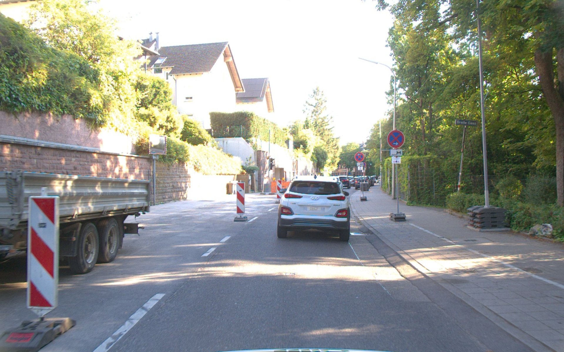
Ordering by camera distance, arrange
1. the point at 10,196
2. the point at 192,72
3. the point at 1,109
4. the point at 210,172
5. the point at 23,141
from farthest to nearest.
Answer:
the point at 192,72, the point at 210,172, the point at 23,141, the point at 1,109, the point at 10,196

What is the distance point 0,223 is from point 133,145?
18.9m

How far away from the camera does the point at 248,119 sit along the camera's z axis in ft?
156

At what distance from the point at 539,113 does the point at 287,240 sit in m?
8.63

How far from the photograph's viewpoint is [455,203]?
17.6m

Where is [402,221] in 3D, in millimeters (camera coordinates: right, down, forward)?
(3841, 1507, 15672)

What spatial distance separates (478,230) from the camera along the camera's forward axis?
12.4 m

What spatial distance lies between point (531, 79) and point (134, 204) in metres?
11.1

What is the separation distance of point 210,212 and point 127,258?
10960mm

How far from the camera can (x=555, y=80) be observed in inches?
504

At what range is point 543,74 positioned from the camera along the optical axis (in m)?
12.9

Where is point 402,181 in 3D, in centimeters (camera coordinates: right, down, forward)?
(693, 49, 2827)

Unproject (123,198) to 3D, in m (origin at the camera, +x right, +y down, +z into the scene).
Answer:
(-2.97, 0.44, 8.66)

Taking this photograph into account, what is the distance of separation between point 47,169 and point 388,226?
10808 millimetres

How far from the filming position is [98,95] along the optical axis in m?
19.5

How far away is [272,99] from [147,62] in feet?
179

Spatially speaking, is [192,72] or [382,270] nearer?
[382,270]

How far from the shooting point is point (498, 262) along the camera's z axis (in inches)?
314

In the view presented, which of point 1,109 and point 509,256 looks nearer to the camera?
point 509,256

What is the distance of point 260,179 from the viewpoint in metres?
46.1

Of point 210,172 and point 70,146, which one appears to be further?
point 210,172

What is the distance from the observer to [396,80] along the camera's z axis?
105 feet

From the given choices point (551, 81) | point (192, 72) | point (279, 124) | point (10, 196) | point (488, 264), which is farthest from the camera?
point (279, 124)
